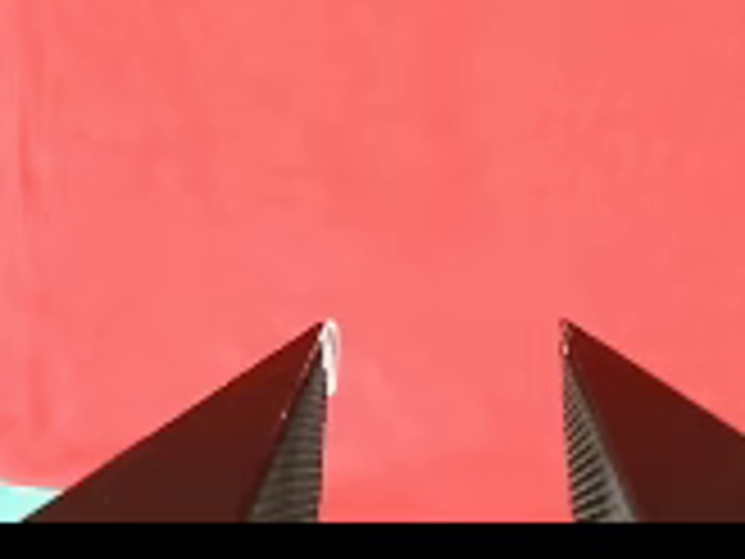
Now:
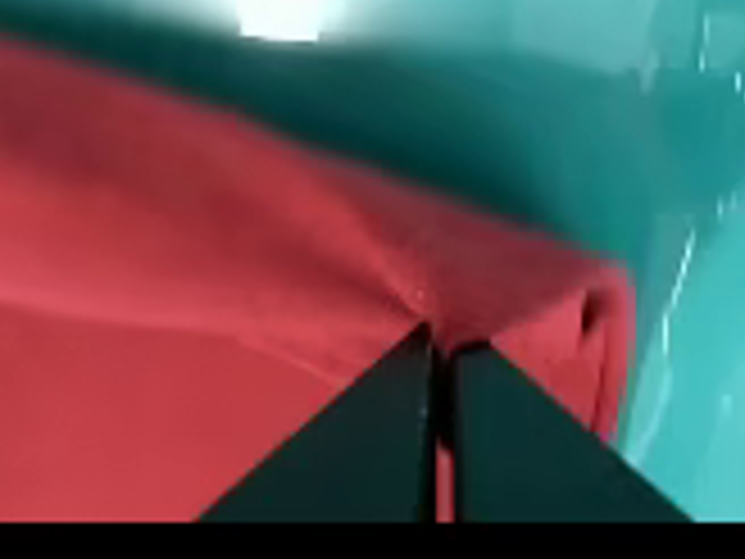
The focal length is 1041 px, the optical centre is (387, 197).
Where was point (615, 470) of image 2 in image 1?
on the gripper
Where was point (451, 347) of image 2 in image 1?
on the gripper
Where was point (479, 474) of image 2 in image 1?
on the gripper
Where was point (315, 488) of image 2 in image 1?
on the gripper
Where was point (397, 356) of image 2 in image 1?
on the gripper
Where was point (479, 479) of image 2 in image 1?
on the gripper
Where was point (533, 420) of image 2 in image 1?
on the gripper
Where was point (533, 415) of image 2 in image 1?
on the gripper
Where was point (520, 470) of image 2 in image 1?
on the gripper
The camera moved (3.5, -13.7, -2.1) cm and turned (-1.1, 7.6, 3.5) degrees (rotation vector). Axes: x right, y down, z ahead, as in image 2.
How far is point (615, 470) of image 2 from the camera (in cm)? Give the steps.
Same point in image 1: it moves with the camera, so can't triangulate
Depth by eye: about 11.2 cm
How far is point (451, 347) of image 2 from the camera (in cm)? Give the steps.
Same point in image 1: it moves with the camera, so can't triangulate
Depth by eye: about 15.3 cm
